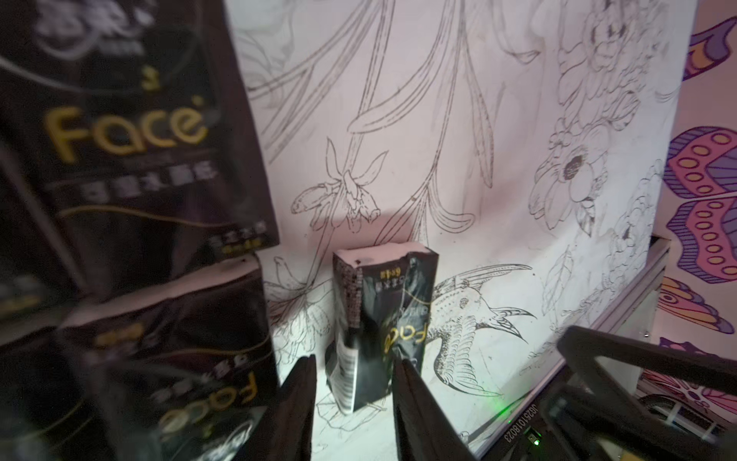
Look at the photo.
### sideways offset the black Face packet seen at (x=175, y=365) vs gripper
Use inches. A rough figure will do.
With respect to the gripper tips, the lateral displacement of the black Face packet seen at (x=175, y=365) is 2 inches left.

